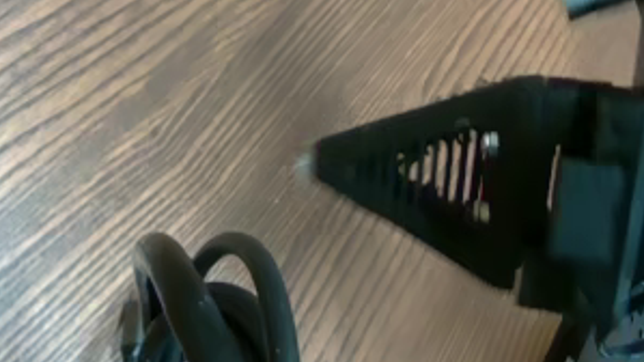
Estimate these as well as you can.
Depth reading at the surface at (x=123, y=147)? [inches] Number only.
12.2
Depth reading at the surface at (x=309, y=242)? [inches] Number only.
14.5
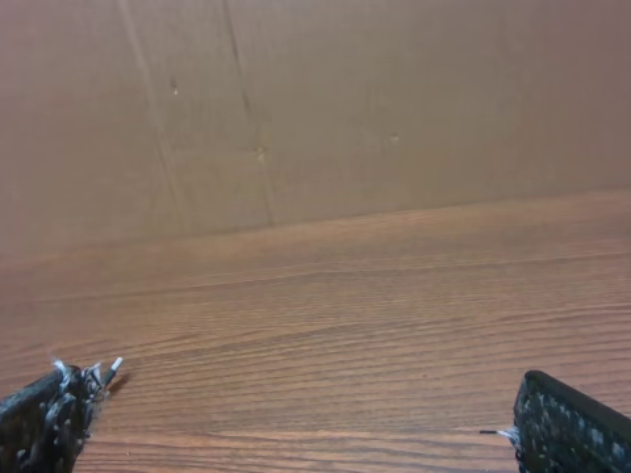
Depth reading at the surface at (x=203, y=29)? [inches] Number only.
21.7
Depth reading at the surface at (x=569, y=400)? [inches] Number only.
3.1
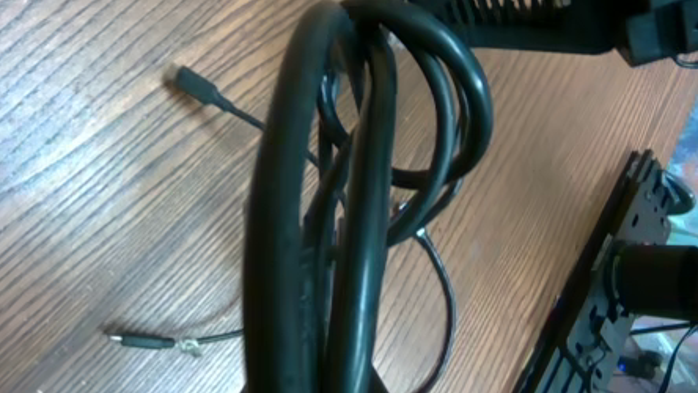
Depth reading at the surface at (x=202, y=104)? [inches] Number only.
11.9
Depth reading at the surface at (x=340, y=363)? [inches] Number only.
2.4
